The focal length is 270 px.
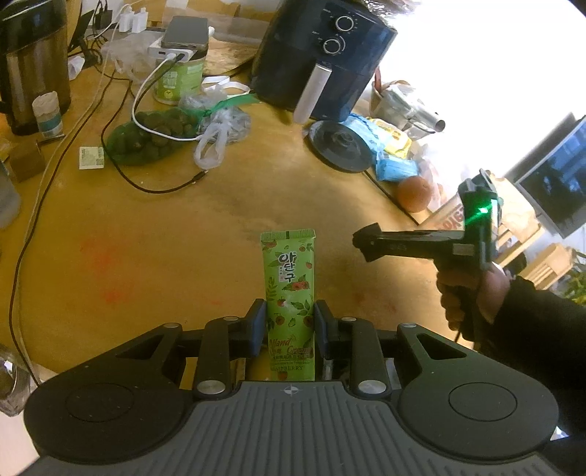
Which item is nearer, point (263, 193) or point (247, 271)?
point (247, 271)

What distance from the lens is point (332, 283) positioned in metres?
0.39

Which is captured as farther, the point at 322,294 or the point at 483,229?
the point at 322,294

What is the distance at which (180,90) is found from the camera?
422 millimetres

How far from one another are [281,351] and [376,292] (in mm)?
310

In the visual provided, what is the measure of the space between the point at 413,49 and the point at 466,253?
30.54 inches

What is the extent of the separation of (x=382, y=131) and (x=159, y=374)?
66.7cm

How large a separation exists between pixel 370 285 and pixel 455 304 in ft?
0.50

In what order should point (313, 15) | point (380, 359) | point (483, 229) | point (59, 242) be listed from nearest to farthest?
point (380, 359), point (483, 229), point (59, 242), point (313, 15)

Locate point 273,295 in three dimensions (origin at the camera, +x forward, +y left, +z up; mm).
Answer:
(131, 8, -25)

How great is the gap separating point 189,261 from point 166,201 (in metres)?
0.10

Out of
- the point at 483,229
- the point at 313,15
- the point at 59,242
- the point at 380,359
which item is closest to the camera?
the point at 380,359

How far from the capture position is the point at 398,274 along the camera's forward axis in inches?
17.54

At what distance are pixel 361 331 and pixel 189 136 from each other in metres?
0.41

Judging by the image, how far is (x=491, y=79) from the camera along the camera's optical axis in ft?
2.12

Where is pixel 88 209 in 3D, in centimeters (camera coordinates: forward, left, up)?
(29.8, 27.9, 4.8)

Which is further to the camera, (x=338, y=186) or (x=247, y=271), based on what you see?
(x=338, y=186)

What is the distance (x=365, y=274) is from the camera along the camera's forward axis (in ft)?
1.37

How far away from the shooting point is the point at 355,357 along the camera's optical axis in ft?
0.24

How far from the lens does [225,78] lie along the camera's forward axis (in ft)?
1.73

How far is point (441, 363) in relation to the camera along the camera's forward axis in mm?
64

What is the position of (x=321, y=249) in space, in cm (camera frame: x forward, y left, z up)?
(40.9, -4.6, -0.8)

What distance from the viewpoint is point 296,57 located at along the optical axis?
43.8 centimetres
